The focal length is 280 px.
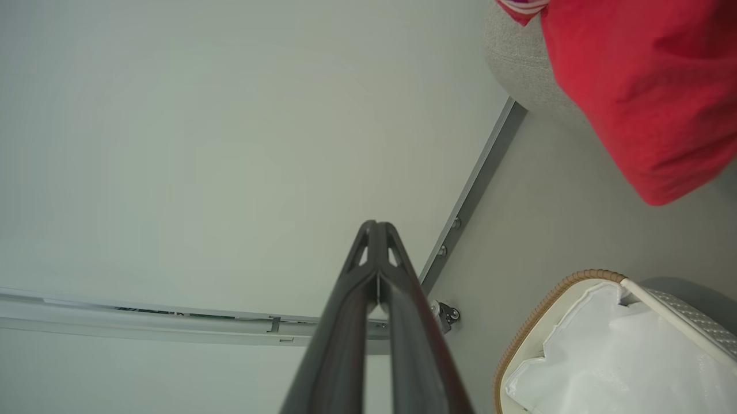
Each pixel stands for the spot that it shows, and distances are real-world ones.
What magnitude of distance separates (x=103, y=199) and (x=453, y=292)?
0.895 m

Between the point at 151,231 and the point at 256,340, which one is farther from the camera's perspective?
the point at 256,340

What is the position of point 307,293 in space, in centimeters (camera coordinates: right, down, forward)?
(-18.0, 25.9, 83.7)

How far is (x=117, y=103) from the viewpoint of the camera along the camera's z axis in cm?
50.5

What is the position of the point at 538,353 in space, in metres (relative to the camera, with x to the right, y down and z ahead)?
(0.250, 0.216, 0.406)

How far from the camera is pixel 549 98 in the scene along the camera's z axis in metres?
0.247

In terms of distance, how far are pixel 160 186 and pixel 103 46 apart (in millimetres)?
273

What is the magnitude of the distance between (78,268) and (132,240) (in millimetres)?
175

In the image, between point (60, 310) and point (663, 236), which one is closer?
point (663, 236)

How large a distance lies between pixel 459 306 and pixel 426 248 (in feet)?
0.593

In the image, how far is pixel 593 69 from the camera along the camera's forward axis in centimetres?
12.5

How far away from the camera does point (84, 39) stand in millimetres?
446

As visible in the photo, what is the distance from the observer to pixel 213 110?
1.789 ft

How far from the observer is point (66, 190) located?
56.5 cm

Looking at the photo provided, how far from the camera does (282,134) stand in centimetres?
59.2

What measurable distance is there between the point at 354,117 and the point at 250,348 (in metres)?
0.627

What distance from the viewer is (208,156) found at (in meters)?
0.587

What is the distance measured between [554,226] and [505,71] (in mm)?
384

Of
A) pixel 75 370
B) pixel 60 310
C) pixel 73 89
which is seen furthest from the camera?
pixel 60 310

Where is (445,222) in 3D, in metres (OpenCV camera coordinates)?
(0.213, 0.044, 0.775)

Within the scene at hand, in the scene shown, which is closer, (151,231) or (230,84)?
(230,84)

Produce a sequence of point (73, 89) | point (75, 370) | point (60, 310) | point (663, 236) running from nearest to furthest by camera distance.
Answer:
1. point (663, 236)
2. point (73, 89)
3. point (75, 370)
4. point (60, 310)

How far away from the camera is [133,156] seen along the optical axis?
0.557m
